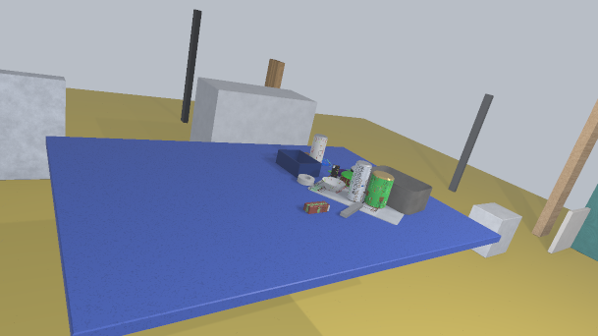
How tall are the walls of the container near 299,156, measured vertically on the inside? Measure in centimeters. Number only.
5.1

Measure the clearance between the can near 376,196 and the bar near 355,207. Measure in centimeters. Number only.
2.9

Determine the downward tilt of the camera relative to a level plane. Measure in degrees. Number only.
19

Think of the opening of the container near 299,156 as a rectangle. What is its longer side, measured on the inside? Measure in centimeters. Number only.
13.9

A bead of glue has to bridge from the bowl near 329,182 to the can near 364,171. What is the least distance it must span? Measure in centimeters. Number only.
2.1

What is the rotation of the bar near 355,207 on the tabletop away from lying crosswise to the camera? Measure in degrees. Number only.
57

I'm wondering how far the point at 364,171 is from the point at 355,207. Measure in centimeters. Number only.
12.3

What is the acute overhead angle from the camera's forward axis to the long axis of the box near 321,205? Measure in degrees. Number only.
51

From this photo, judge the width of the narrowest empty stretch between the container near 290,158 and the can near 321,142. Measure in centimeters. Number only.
1.8

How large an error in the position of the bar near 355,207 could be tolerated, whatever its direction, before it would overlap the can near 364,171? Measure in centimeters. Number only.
1.1

